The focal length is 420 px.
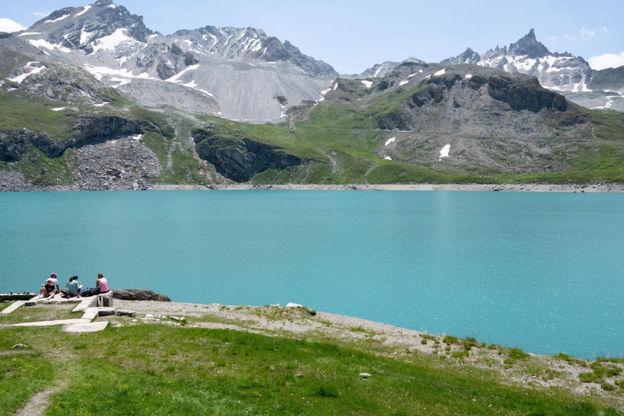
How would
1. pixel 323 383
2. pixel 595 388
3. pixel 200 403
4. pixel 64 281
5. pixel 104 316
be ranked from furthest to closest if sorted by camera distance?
pixel 64 281 > pixel 104 316 > pixel 595 388 > pixel 323 383 > pixel 200 403

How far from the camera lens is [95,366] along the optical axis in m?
17.8

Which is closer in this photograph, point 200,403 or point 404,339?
point 200,403

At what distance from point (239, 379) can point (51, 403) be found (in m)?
7.04

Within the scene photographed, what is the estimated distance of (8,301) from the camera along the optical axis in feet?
105

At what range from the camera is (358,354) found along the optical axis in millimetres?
23416

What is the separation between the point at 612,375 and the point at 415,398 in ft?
43.8

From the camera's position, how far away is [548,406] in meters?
17.3

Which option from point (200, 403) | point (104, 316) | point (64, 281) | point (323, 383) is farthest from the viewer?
point (64, 281)

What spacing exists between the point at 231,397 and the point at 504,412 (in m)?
10.7

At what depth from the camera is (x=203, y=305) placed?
3899 centimetres

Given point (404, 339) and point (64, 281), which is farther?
point (64, 281)

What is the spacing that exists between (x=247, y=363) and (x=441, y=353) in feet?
41.9

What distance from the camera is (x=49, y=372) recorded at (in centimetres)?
1627

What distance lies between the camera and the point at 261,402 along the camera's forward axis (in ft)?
50.7

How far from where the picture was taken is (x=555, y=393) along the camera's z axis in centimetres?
1983

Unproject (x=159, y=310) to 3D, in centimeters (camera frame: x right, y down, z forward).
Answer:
(-1261, 860, 3374)

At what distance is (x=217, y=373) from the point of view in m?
18.3

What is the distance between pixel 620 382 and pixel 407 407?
13348mm

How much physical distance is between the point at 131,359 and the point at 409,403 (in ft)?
42.1

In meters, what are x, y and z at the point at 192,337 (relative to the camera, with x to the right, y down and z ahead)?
(-7.02, 7.63, 23.95)

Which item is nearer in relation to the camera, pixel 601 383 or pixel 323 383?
pixel 323 383

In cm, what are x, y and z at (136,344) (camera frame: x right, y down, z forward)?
(-952, 739, 2196)
